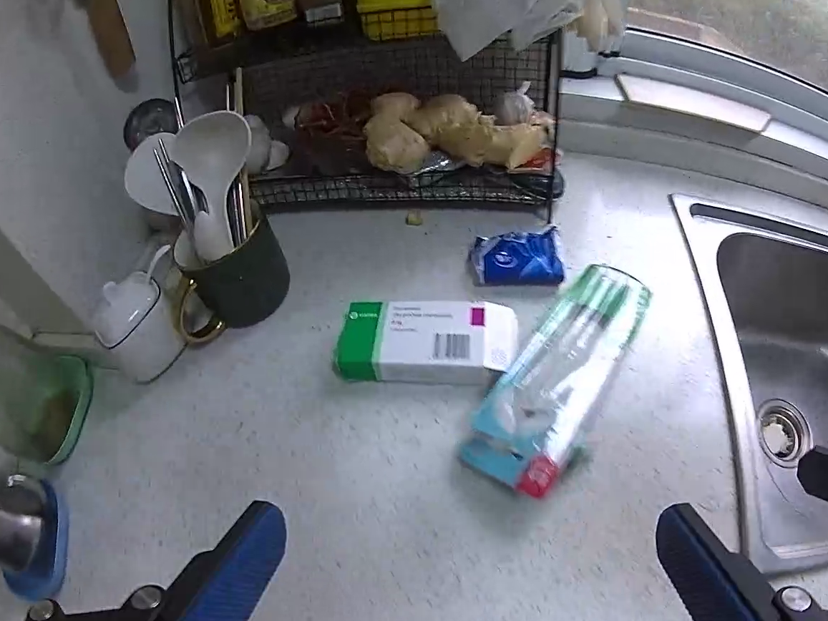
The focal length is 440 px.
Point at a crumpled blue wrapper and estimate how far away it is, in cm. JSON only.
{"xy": [519, 257], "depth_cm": 36.8}
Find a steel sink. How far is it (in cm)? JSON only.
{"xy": [819, 354], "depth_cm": 55.0}
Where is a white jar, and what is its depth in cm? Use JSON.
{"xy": [136, 333], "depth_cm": 29.3}
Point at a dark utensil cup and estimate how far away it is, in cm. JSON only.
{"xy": [243, 272], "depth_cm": 31.7}
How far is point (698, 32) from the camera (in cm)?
39.4
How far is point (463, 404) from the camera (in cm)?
32.4
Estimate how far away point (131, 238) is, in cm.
33.3
